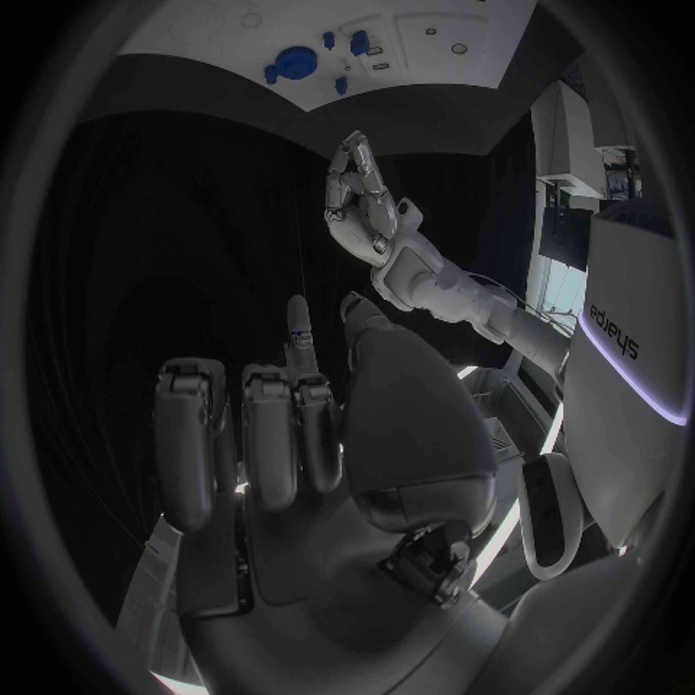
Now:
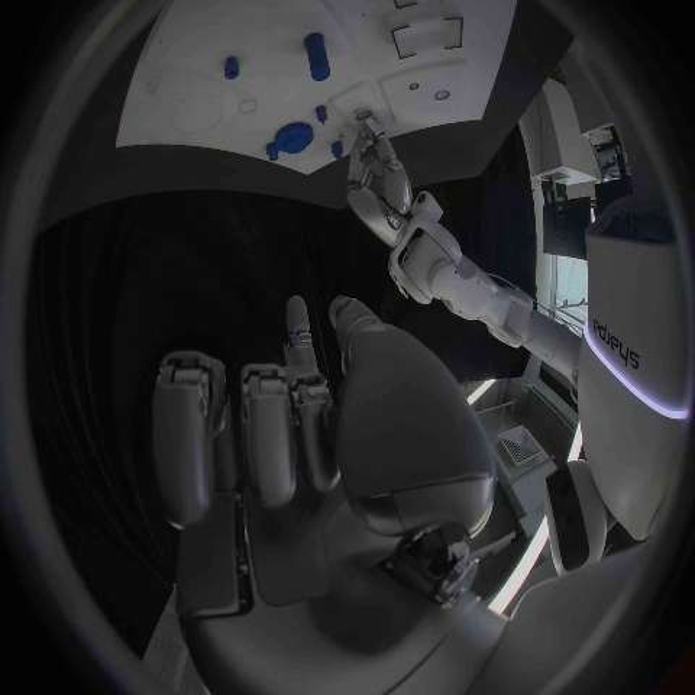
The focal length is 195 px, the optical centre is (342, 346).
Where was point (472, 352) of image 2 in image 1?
[456, 334]
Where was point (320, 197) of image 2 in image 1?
[317, 144]
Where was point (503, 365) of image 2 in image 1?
[484, 356]
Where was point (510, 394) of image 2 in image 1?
[487, 385]
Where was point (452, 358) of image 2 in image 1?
[435, 336]
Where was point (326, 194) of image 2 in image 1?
[324, 141]
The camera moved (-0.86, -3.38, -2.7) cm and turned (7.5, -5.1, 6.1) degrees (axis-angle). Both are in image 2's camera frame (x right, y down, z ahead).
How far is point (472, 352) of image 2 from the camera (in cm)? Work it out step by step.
Same point in image 1: (456, 334)
Lens distortion: too large to triangulate
Estimated depth ≈ 121.9 cm
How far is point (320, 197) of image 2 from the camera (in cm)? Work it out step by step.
Same point in image 1: (317, 144)
Lens distortion: too large to triangulate
Estimated depth ≈ 58.6 cm
